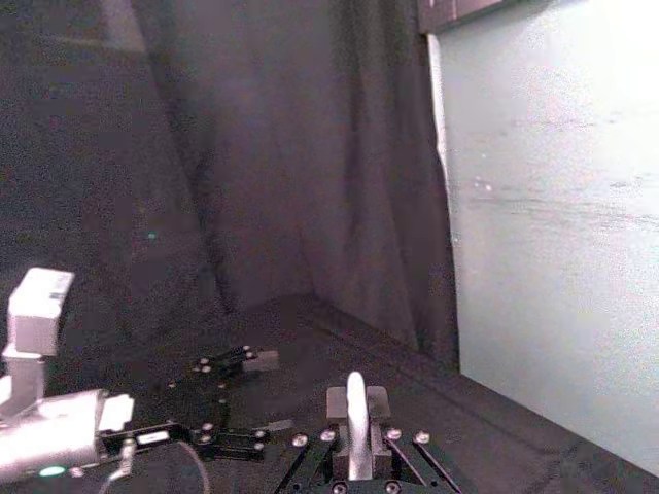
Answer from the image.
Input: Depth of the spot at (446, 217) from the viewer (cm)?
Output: 82.6 centimeters, roughly.
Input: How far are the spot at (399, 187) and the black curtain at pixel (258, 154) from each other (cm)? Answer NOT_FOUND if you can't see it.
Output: Estimated: 29.0 centimeters.
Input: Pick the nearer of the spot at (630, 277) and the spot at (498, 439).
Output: The spot at (498, 439) is nearer.
